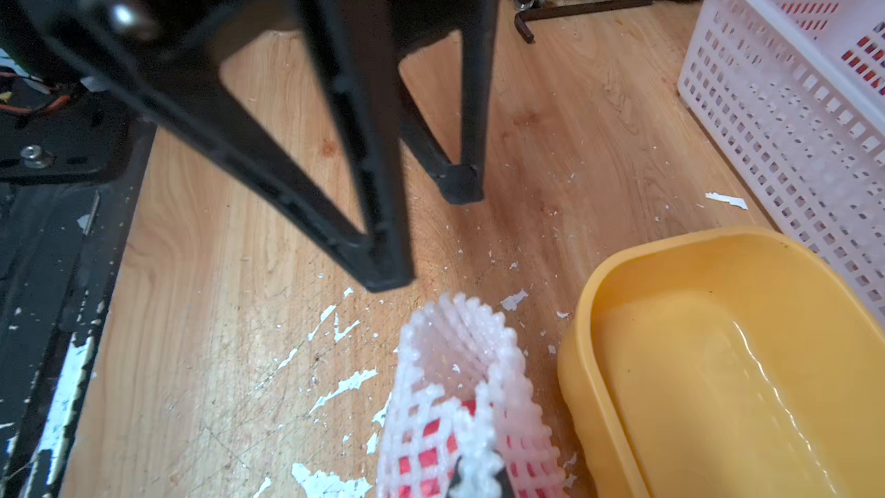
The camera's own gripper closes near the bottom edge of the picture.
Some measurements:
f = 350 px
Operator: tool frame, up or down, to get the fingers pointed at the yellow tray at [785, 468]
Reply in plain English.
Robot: In gripper coordinates, the vertical direction toward the yellow tray at [785, 468] is down.
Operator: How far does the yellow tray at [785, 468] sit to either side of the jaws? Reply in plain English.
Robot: Centering the tool tip on the yellow tray calls for a sideways translation of 178 millimeters to the right.
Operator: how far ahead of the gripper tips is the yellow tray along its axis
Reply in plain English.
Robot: Along where the gripper points, the separation between its tips and the yellow tray is 74 millimeters.
